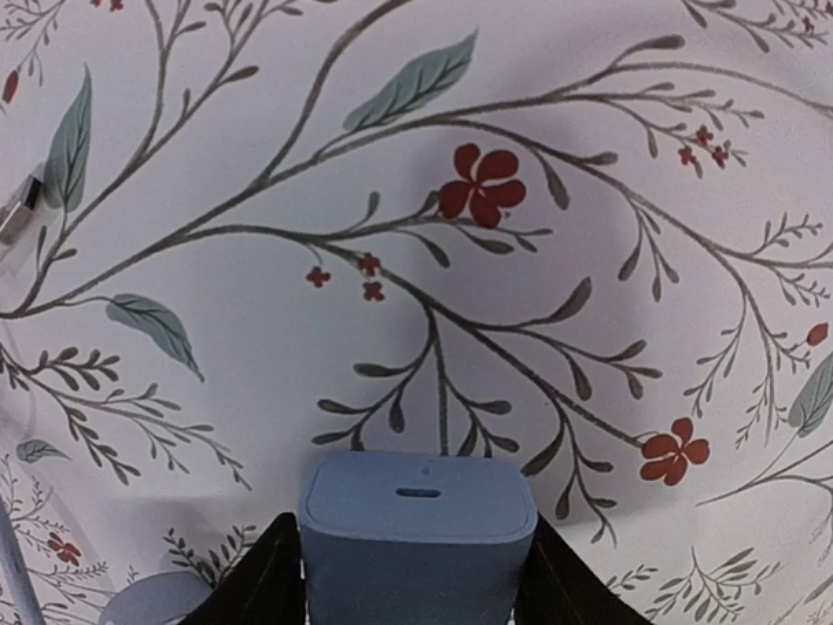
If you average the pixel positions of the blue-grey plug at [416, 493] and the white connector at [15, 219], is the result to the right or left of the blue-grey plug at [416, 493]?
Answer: left
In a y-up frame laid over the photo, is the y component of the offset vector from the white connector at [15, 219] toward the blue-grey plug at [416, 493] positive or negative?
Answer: negative
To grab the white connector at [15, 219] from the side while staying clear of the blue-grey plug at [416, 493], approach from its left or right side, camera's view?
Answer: left
